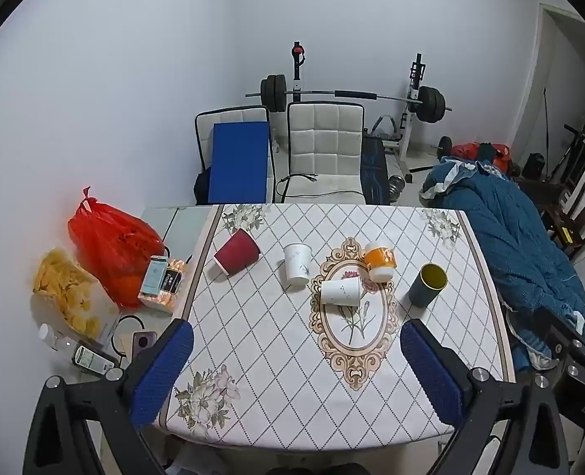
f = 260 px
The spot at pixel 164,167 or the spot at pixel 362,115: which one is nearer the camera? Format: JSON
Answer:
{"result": "spot at pixel 164,167"}
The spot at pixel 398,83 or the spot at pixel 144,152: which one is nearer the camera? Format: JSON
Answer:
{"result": "spot at pixel 144,152"}
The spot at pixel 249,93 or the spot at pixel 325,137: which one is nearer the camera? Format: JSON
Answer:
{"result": "spot at pixel 325,137"}
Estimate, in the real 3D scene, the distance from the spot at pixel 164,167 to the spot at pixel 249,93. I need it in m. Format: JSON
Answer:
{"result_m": 1.48}
